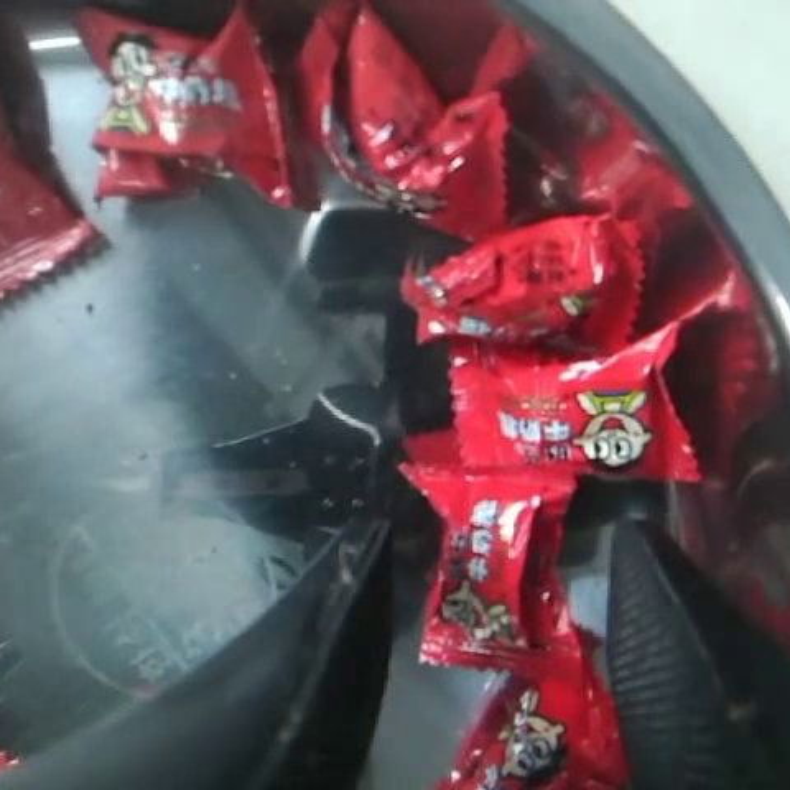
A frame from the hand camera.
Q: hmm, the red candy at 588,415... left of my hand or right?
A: Right.
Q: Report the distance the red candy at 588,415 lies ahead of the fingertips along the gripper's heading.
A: ~1.6 centimetres.
